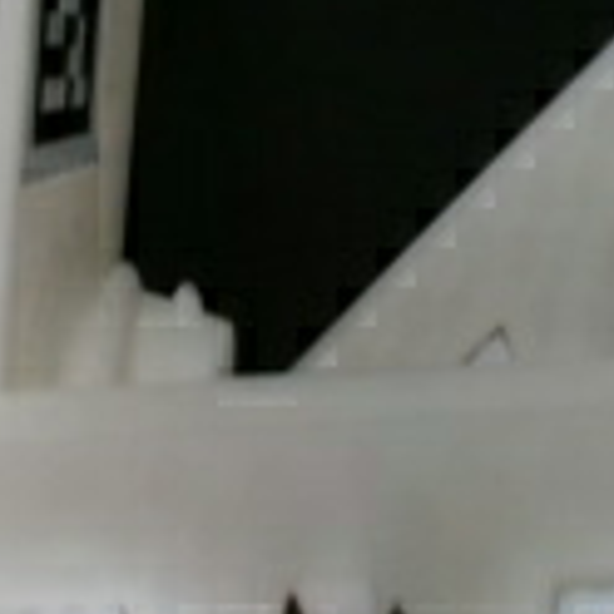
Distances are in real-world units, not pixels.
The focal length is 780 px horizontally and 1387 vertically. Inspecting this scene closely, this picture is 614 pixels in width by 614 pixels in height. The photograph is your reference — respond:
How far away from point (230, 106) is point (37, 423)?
6.7 centimetres

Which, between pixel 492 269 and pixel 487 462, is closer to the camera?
pixel 487 462

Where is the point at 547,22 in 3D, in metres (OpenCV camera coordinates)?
(0.041, -0.027, 0.133)

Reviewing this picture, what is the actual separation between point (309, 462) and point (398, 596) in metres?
0.01

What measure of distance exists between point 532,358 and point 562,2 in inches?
1.38

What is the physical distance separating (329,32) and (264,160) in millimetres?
17

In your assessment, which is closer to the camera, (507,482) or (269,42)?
(507,482)

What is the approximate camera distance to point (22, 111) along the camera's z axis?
3.97 inches

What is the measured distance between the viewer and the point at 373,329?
128 mm

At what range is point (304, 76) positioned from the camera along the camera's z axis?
13.8cm

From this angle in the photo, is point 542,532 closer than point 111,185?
Yes

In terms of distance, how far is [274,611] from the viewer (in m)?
0.08

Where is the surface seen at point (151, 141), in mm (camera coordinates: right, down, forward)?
(-28, -17, 142)

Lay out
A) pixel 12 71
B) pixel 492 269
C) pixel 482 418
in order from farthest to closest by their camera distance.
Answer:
pixel 492 269 > pixel 12 71 > pixel 482 418

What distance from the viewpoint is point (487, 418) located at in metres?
0.08

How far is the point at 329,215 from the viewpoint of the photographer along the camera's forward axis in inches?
5.49

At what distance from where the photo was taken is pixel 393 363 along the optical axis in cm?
12.8

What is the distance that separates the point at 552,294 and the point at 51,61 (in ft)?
0.26

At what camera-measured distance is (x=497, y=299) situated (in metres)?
0.12

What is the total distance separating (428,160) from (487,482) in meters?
0.07

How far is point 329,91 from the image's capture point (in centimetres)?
13.8

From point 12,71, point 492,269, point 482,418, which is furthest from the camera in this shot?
point 492,269

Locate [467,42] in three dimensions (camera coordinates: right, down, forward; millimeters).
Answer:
(28, -26, 134)
